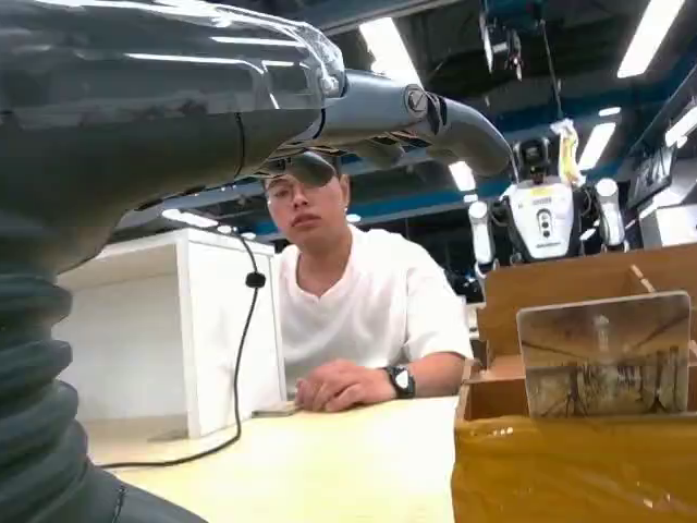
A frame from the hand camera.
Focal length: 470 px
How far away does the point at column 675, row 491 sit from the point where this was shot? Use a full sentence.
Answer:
Looking through the camera, the point at column 675, row 491 is about 0.133 meters away.
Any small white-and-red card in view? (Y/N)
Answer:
N
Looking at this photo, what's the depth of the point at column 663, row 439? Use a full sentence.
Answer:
The depth at the point at column 663, row 439 is 0.135 meters.
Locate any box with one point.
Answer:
column 661, row 458
